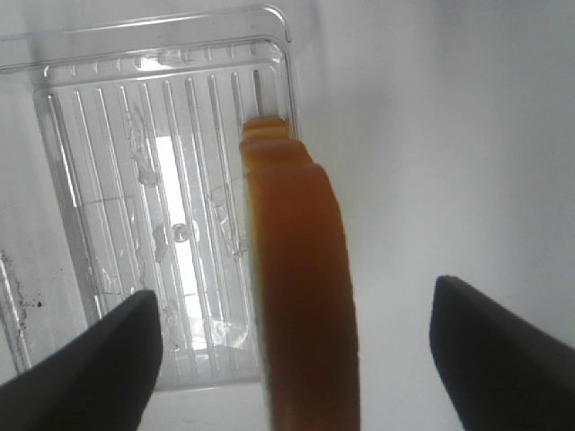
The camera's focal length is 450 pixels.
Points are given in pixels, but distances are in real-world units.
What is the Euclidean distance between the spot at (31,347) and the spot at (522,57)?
11.7 inches
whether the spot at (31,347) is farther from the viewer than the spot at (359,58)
Yes
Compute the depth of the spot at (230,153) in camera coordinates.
8.9 inches
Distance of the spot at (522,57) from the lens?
8.4 inches
